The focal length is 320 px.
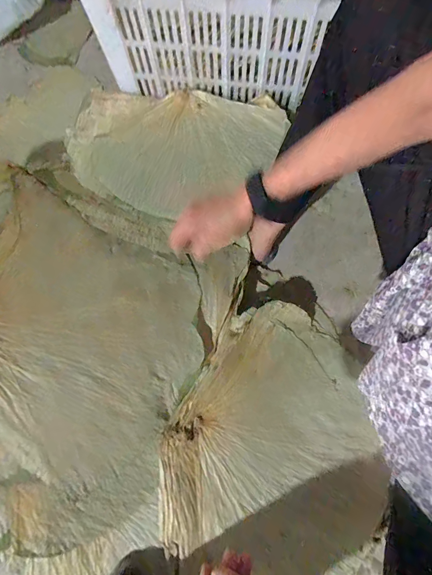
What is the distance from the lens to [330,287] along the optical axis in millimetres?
668

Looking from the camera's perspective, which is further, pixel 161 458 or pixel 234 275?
pixel 234 275

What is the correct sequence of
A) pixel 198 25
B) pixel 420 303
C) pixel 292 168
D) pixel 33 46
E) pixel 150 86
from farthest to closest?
pixel 33 46
pixel 150 86
pixel 198 25
pixel 292 168
pixel 420 303

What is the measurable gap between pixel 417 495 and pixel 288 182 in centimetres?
35.5

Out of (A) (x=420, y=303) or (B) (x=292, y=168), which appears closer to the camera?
(A) (x=420, y=303)

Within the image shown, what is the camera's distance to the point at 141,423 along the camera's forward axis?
0.51 metres

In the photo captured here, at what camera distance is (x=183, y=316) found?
1.798 ft

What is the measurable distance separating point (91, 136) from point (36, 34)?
54.3 centimetres

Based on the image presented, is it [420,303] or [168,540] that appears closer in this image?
[420,303]

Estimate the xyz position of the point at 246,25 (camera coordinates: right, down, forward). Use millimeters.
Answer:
(46, -400, 494)

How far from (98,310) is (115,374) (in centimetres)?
10.2

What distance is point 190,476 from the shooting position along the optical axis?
1.746ft

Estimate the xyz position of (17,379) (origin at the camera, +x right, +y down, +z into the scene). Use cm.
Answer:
(-27.4, 12.6, 44.6)

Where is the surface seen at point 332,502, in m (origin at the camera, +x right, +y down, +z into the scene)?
(0.203, 0.375, 0.566)

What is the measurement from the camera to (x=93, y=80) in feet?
2.79

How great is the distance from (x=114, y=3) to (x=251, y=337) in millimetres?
570

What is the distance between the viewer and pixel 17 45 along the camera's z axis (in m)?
0.88

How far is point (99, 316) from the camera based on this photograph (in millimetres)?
503

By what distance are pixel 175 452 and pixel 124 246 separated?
353 millimetres

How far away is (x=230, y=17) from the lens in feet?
1.59

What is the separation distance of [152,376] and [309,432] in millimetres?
294

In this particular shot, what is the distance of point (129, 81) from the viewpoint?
2.021 ft

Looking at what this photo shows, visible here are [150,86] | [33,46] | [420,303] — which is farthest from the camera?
[33,46]
